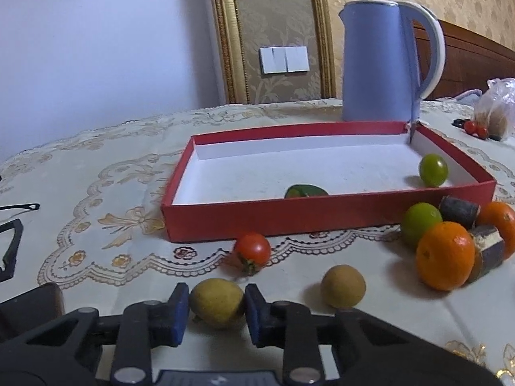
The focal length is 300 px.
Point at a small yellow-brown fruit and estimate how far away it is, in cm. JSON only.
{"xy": [216, 302], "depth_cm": 14.2}
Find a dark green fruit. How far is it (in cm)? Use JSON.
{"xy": [304, 190], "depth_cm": 22.3}
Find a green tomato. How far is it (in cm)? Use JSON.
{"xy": [432, 169], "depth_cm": 24.5}
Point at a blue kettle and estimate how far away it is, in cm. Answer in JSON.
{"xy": [382, 59], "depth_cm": 38.0}
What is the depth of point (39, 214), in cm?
32.8
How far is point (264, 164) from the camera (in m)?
0.348
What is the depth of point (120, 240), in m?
0.252
